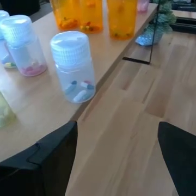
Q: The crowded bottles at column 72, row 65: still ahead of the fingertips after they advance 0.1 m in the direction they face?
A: No
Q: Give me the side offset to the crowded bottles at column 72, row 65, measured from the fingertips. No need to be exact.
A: Left: 0.04 m
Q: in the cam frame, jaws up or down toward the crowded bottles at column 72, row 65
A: Up
